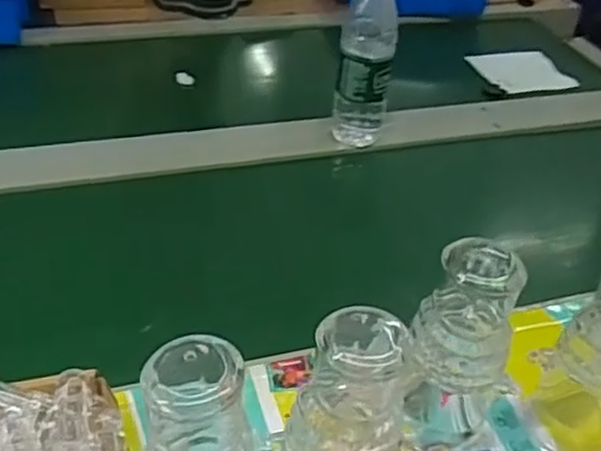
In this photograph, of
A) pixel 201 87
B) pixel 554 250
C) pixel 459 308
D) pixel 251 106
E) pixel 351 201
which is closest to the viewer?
pixel 459 308

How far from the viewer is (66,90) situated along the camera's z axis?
1126mm

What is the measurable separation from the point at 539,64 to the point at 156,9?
63.3 centimetres

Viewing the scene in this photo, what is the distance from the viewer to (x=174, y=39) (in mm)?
1165

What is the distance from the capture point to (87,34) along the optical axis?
1.121 m

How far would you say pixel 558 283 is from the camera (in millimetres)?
792

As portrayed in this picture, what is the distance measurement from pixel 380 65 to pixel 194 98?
0.473 m

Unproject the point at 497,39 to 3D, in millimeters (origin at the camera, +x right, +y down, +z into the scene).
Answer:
(357, -338, 1274)

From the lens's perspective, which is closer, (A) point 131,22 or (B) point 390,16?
(B) point 390,16

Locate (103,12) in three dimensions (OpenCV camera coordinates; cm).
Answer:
(-32.0, -34.7, 116.0)

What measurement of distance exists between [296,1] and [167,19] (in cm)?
24.8

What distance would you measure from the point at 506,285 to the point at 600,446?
0.184 meters

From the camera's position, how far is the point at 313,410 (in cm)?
42.3

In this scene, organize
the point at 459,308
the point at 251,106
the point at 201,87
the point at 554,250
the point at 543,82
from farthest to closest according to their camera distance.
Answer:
the point at 251,106 > the point at 201,87 > the point at 543,82 > the point at 554,250 > the point at 459,308

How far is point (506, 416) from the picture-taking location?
57.9cm

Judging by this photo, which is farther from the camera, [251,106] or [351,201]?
[251,106]

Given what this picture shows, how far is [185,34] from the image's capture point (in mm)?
1166

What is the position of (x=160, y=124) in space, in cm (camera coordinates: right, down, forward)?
(-23.7, -17.1, 120.5)

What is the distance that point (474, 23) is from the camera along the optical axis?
49.67 inches

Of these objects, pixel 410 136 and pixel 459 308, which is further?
pixel 410 136

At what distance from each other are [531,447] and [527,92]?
657 mm

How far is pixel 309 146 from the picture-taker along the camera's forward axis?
3.070 feet

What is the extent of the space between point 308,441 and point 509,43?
1.007 meters
